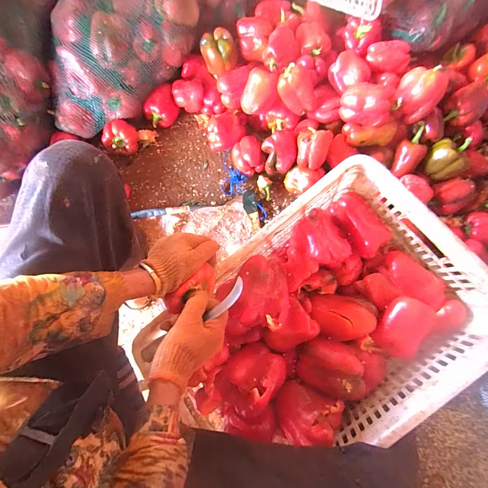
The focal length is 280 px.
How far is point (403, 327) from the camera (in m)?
0.458
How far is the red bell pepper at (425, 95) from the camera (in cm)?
69.2
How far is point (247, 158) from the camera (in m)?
0.759
